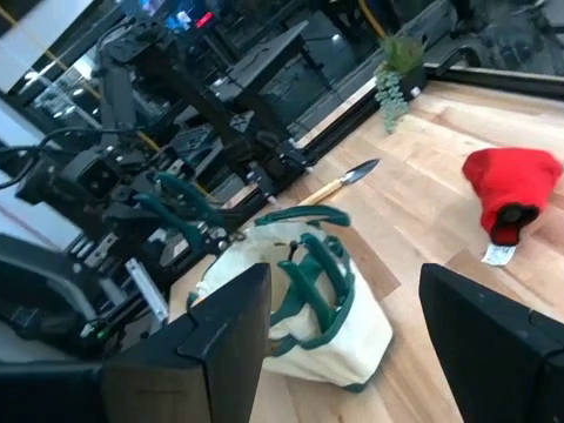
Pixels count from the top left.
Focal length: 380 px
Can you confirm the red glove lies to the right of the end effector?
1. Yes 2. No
1. Yes
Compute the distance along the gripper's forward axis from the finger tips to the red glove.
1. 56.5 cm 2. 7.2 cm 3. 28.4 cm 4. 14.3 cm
3. 28.4 cm
